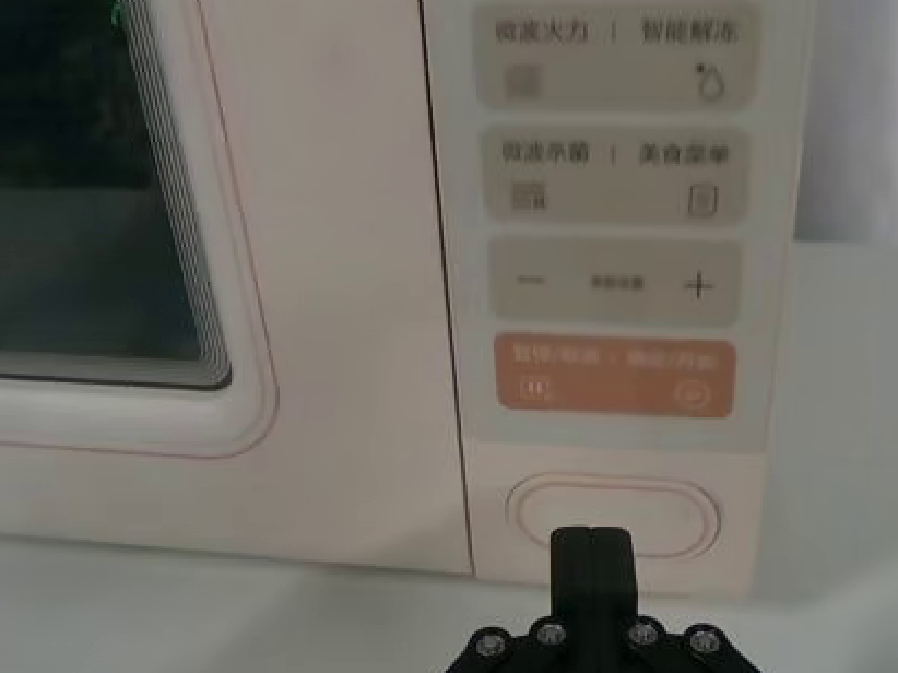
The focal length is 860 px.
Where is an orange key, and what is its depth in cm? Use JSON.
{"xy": [615, 374], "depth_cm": 21.1}
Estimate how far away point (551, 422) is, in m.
0.22
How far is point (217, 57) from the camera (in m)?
0.19
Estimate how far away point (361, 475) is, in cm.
23.8
